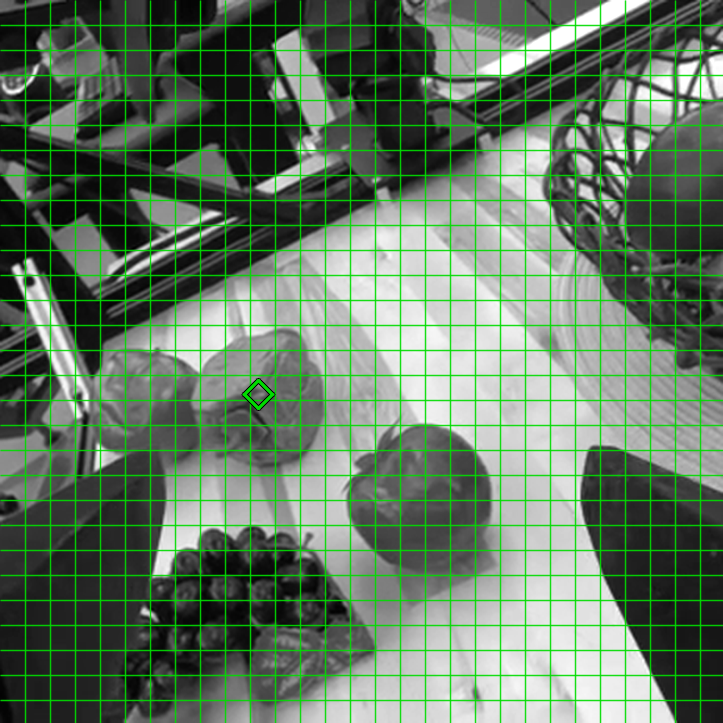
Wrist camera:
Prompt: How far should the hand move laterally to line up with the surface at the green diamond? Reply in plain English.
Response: Looks like 4.5 cm to the left.

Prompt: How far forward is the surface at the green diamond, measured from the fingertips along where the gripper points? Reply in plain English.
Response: 25.4 cm or so.

